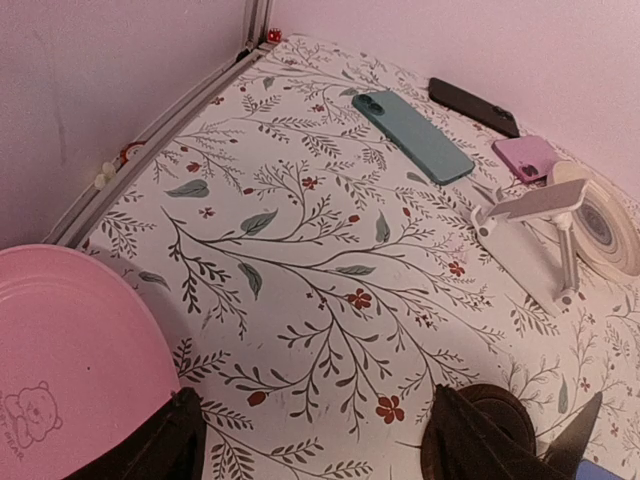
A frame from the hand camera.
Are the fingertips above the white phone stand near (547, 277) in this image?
no
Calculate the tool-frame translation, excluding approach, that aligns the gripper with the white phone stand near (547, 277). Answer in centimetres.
right 21.8 centimeters, down 6.6 centimeters
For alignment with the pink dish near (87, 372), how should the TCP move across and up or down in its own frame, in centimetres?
left 13.2 centimeters, down 5.0 centimeters
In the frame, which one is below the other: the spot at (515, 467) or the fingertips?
the spot at (515, 467)
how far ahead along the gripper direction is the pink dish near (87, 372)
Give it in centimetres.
4.3 centimeters
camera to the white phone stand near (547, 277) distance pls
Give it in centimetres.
27.1 centimeters
